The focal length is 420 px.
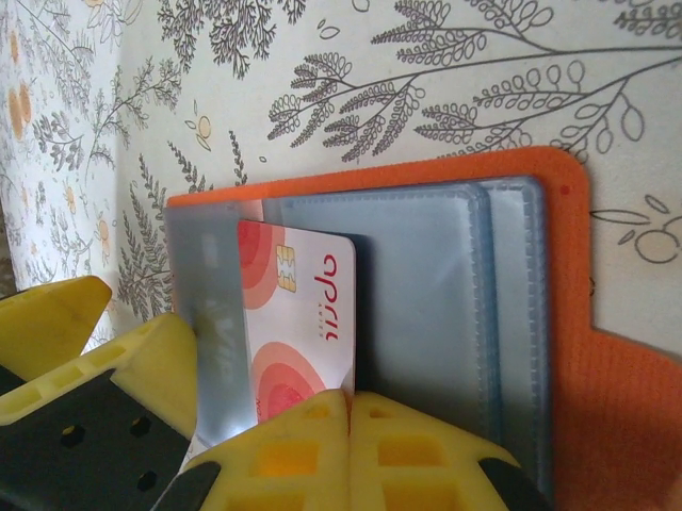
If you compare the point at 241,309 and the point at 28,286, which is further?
the point at 28,286

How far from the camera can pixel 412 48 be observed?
82mm

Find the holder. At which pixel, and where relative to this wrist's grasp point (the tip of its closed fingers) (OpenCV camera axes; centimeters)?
[597, 395], offset (4.0, -1.3, -2.6)

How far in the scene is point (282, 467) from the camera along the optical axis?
72 mm

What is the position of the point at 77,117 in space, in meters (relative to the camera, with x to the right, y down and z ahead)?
(-0.148, -0.076, 0.228)

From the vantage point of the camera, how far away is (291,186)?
0.365 ft

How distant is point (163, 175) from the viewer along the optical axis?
16.5 cm

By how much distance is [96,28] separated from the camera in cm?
18.9

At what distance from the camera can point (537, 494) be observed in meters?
0.06

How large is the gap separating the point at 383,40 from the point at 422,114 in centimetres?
1.9

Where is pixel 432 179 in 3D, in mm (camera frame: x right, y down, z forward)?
(17, -15, 82)

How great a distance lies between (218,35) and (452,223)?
0.323ft

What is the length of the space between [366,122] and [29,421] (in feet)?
0.36

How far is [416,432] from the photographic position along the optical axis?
7.1 cm

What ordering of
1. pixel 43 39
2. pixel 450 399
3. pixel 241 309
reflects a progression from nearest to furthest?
1. pixel 450 399
2. pixel 241 309
3. pixel 43 39

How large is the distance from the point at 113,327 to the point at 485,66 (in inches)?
9.71

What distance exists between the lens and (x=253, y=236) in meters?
0.11

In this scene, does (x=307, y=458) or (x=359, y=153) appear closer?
(x=307, y=458)
